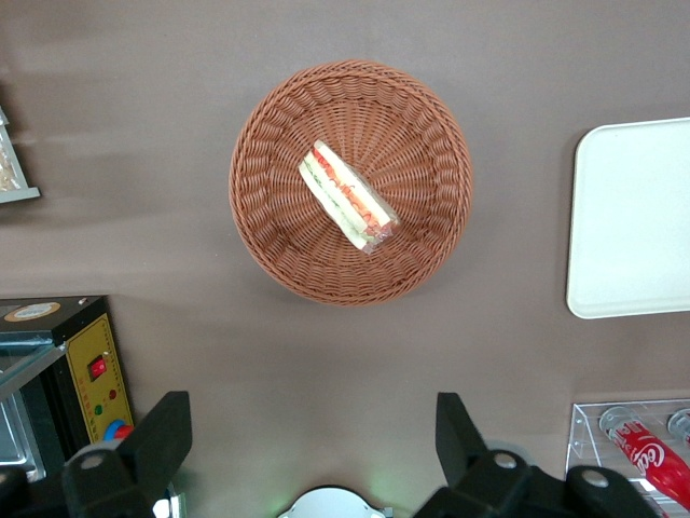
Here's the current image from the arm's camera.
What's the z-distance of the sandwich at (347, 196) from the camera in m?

0.464 m

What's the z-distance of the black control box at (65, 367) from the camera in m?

0.502 m

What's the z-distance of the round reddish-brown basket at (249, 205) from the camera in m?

0.524 m

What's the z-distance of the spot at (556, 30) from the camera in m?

0.498 m

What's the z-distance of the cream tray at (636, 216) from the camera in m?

0.561 m

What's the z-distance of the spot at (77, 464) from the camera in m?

0.102 m

